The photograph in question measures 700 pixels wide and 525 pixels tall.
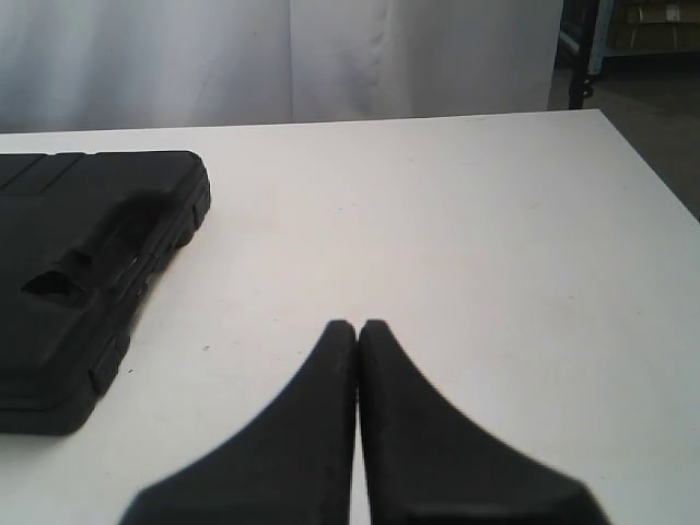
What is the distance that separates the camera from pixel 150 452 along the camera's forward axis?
1.009ft

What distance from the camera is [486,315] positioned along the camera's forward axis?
383 millimetres

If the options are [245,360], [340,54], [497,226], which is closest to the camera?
[245,360]

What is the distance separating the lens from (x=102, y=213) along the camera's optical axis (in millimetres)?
420

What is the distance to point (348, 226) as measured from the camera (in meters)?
0.482

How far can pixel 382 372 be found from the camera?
0.091m

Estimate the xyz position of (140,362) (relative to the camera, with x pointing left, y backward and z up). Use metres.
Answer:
(0.139, -0.363, -0.082)

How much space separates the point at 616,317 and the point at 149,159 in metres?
0.402

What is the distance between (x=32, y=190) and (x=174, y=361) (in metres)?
0.212

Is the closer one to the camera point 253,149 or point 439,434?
point 439,434

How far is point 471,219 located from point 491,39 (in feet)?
1.446

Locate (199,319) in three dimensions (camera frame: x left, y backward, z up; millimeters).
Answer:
(109, -394, -58)

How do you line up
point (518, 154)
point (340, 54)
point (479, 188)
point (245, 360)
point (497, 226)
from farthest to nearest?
1. point (340, 54)
2. point (518, 154)
3. point (479, 188)
4. point (497, 226)
5. point (245, 360)

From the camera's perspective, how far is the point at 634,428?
0.999 ft

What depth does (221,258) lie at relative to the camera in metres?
0.454

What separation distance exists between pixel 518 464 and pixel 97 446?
0.313 m

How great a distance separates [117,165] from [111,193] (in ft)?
0.158

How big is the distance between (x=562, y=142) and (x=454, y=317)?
0.310m

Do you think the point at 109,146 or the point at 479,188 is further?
the point at 109,146

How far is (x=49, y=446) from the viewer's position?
0.315 m

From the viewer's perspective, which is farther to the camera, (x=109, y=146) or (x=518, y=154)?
(x=109, y=146)

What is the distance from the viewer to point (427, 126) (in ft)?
2.134

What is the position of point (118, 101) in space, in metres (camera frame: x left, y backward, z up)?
(0.367, -0.868, 0.223)
